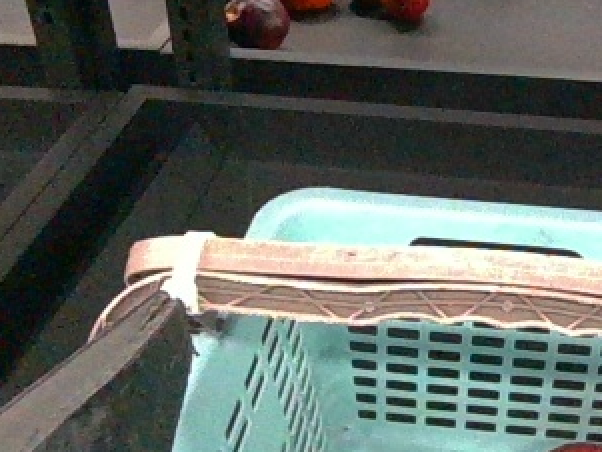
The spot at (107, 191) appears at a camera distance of 789 millimetres.
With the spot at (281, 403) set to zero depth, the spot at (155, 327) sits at -382 millimetres.
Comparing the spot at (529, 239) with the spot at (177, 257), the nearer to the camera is the spot at (177, 257).
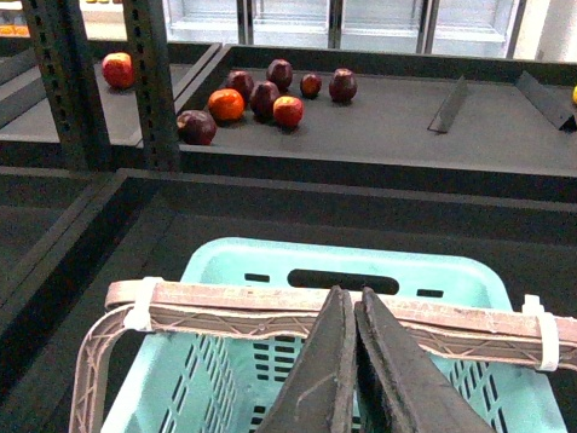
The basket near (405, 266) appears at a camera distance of 446 millimetres.
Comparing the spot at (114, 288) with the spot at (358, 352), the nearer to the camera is the spot at (358, 352).
